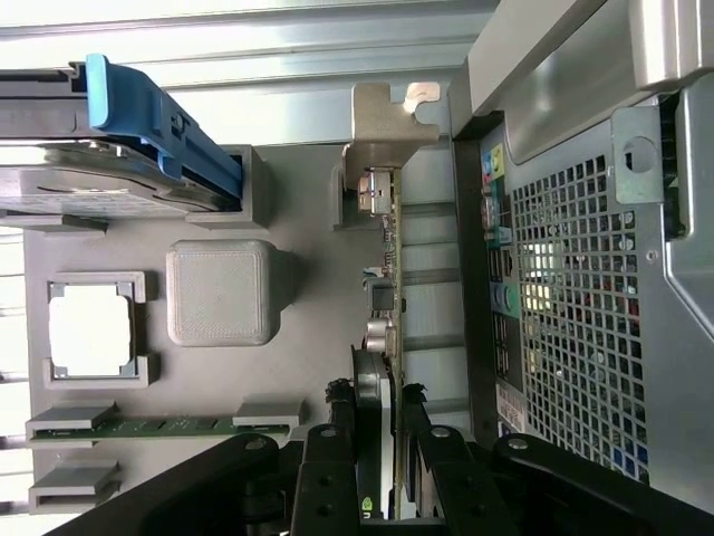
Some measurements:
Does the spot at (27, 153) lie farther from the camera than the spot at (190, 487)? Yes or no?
yes
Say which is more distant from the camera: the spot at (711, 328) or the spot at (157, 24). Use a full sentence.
In terms of distance to the camera, between the spot at (711, 328) and the spot at (157, 24) the larger belongs to the spot at (157, 24).
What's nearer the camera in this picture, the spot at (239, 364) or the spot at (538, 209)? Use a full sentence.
The nearer to the camera, of the spot at (239, 364) and the spot at (538, 209), is the spot at (538, 209).
